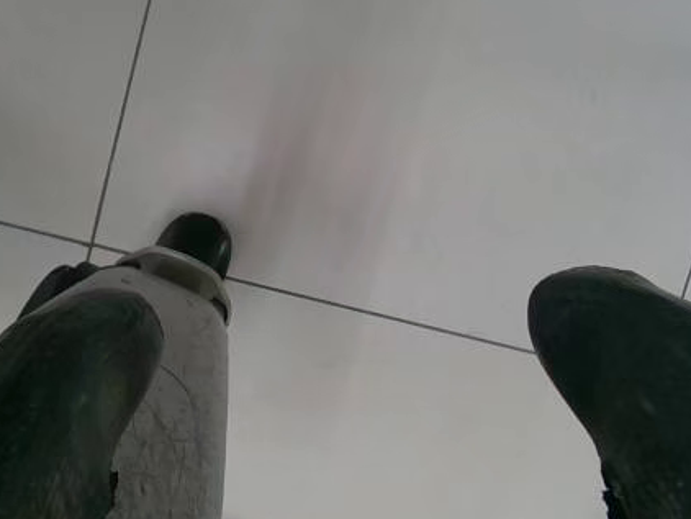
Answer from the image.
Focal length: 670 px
Prompt: Given point (382, 25) and point (675, 328), return the one farther from the camera. Answer in a sentence.
Response: It would be point (382, 25).

Prompt: How do point (686, 491) and point (573, 58) compare, which is closer to the camera? Answer in a sentence.
Response: Point (686, 491) is the nearer one.

Prompt: camera to point (275, 41) distance pls
Give it in cm. Tell me briefly.
Response: 55.5 centimeters from the camera.

Prompt: Between point (572, 171) and point (63, 436), what's closest to the camera? Answer in a sentence.
Response: It looks like point (63, 436) is nearer.

